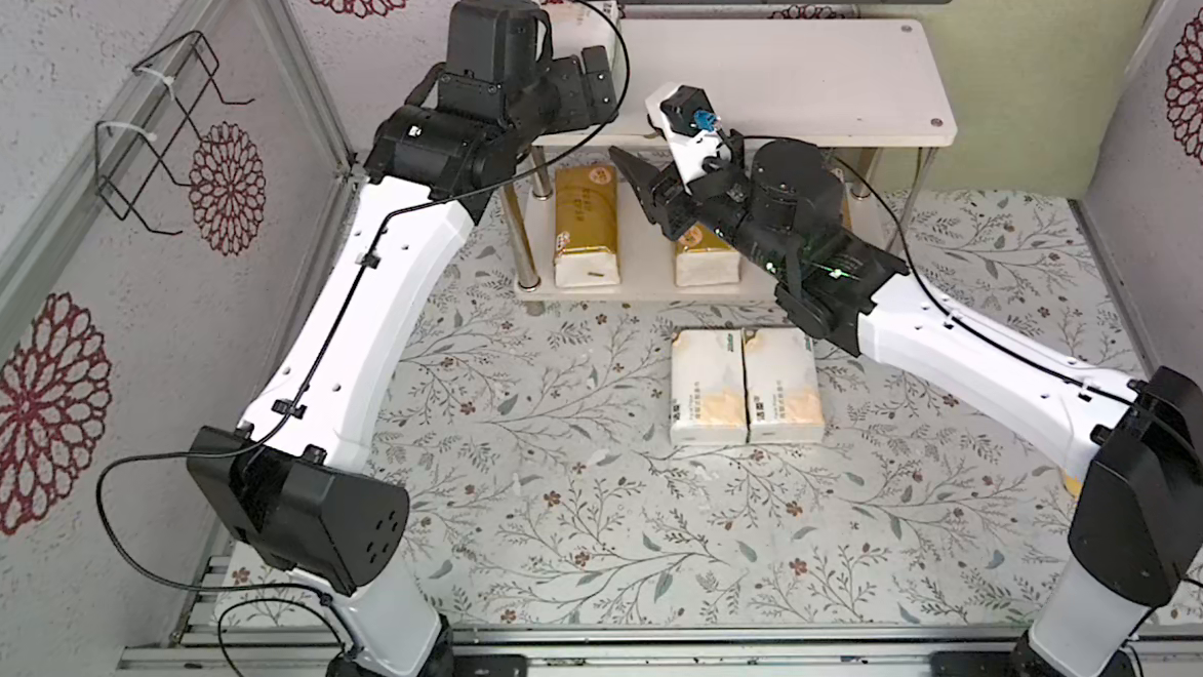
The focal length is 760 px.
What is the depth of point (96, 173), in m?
0.705
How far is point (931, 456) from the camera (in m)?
0.918
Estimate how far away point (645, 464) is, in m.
0.914
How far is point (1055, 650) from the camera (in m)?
0.633
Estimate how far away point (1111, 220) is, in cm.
118.0
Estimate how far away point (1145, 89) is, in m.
1.082
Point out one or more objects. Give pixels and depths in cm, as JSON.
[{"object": "green fabric cushion", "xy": [1027, 60], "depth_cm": 100.1}]
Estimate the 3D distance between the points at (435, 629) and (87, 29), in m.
0.654
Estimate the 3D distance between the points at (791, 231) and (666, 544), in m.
0.449
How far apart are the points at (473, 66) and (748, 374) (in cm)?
54.4
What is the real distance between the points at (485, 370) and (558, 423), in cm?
12.6
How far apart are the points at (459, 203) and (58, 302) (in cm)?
47.5
